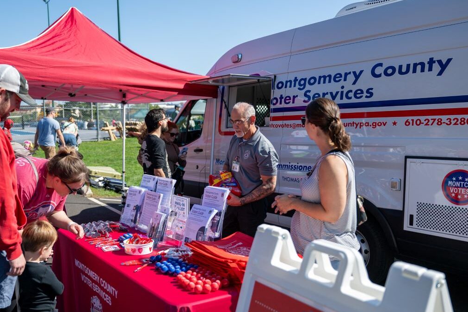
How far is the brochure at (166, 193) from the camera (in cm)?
293.4
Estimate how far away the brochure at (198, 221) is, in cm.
249.4
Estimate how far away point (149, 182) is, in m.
3.18
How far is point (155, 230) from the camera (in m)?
2.62
